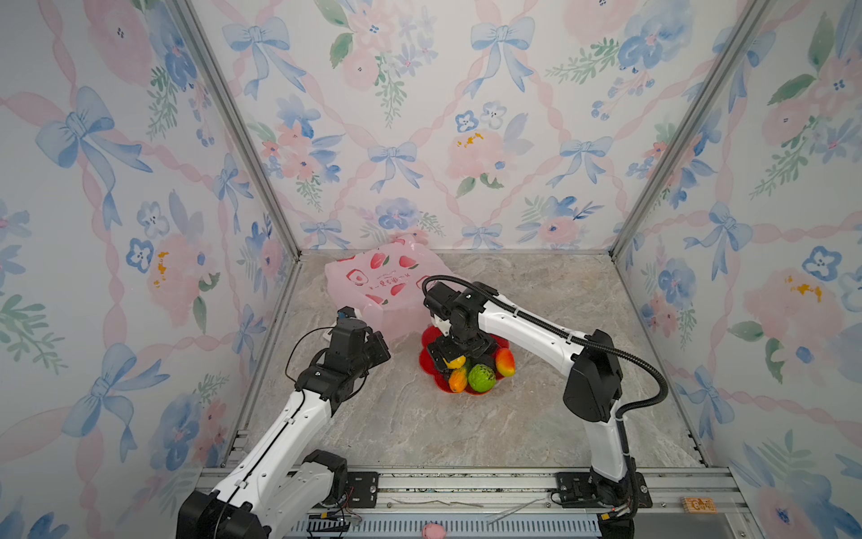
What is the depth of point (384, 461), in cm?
79.8
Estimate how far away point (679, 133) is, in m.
0.93
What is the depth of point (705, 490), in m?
0.77
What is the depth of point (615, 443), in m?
0.59
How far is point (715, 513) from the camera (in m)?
0.73
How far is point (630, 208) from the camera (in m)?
1.15
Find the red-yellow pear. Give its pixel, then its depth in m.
(506, 363), 0.875 m
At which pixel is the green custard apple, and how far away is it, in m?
(482, 379), 0.829 m
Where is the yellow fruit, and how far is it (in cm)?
(459, 362), 86.1 cm
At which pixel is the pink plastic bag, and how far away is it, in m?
(384, 284), 0.980 m
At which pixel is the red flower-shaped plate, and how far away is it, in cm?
(427, 364), 91.9 cm
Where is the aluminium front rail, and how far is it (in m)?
(487, 502), 0.744 m
